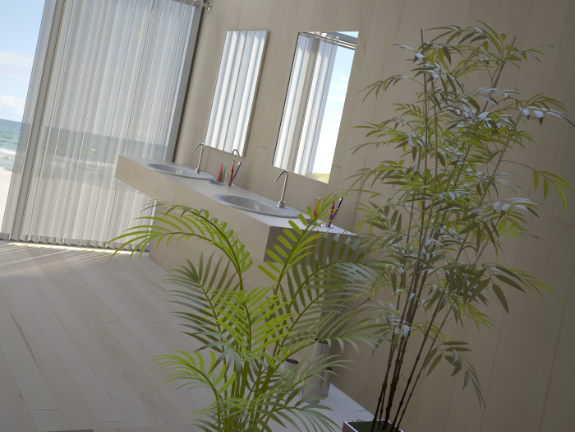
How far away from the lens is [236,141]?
5008mm

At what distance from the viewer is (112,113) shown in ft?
18.1

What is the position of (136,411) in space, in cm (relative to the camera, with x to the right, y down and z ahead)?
(-62, 79, 308)

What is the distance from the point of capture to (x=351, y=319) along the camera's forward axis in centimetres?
378

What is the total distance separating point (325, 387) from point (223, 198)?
4.01ft

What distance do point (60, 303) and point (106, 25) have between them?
2.24 metres

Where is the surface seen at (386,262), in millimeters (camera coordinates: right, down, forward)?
(346, 158, 2574)

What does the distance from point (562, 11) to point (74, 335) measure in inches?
109

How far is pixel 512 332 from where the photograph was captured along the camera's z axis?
2.91 meters

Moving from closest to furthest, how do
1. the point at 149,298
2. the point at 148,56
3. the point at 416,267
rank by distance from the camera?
1. the point at 416,267
2. the point at 149,298
3. the point at 148,56

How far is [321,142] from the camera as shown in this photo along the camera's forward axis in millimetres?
4165

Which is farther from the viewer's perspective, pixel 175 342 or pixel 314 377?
pixel 175 342

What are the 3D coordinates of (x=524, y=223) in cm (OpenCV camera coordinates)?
(94, 3, 289)

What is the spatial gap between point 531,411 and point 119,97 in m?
3.89

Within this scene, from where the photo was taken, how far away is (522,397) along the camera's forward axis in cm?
284

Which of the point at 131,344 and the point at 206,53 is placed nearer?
the point at 131,344

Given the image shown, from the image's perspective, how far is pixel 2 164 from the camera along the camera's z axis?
14.9 metres

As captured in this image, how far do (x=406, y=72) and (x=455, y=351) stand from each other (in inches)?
62.7

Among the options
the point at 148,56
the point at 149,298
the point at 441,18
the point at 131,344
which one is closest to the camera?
the point at 441,18

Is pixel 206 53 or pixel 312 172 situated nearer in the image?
pixel 312 172

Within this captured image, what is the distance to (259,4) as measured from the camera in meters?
4.98

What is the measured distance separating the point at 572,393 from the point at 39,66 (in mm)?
4113

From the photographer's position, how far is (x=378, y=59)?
378 centimetres
